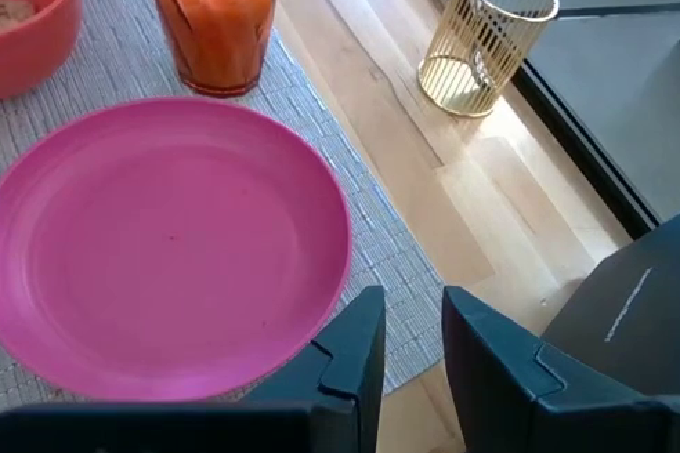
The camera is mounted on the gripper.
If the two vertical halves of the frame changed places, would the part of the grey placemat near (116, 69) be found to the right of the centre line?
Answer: Yes.
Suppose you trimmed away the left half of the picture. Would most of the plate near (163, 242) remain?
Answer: No.
